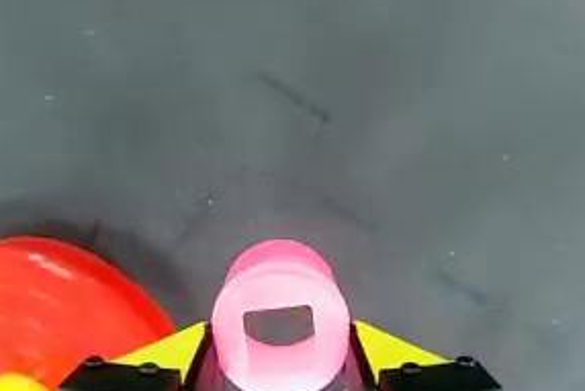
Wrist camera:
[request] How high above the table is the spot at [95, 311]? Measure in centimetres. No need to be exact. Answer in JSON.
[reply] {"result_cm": 2}
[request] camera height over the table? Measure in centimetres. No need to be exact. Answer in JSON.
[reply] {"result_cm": 19}
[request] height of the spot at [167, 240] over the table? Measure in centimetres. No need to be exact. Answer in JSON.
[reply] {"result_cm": 0}
